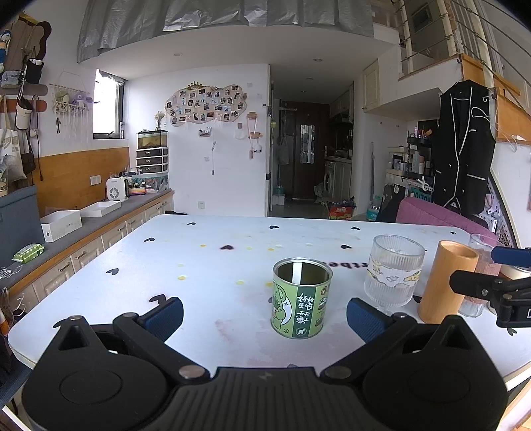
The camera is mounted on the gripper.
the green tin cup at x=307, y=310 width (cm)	6.5
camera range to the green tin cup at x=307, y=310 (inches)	10.9
